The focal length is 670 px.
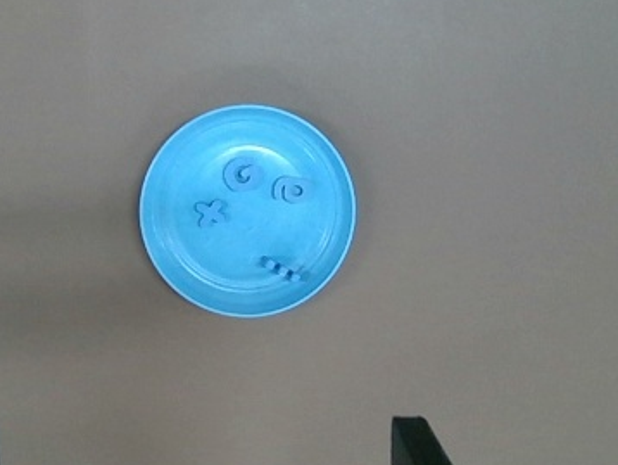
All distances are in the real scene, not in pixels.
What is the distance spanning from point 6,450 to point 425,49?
0.566 m

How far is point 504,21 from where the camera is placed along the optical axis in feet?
2.050

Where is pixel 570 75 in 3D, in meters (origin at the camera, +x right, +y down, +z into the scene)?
(0.243, -0.148, 0.643)

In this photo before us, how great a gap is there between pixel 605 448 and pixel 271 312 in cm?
38.1

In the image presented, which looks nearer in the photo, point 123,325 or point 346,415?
point 123,325

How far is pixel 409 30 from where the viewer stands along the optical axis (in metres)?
0.616

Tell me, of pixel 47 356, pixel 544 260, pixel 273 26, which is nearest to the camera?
pixel 273 26

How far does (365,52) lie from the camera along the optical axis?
2.019ft

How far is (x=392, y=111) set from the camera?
24.82 inches

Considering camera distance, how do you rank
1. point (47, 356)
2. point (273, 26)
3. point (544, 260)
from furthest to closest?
point (544, 260) > point (47, 356) > point (273, 26)

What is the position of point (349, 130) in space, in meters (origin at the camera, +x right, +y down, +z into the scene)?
(0.037, -0.096, 0.629)

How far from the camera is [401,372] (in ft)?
2.255

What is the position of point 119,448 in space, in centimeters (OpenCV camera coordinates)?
(-19.0, 21.6, 66.8)

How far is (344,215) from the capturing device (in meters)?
0.628

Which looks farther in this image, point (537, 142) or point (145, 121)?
point (537, 142)

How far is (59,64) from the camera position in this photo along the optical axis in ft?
1.909

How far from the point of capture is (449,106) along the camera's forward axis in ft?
2.086

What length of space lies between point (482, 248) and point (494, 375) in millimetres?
133

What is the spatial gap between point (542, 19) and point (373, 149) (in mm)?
196

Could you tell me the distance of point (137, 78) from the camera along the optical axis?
0.594 m

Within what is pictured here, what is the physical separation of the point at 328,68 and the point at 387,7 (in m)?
0.076

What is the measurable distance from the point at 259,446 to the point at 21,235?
0.315 m

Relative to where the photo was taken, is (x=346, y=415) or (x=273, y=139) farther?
(x=346, y=415)
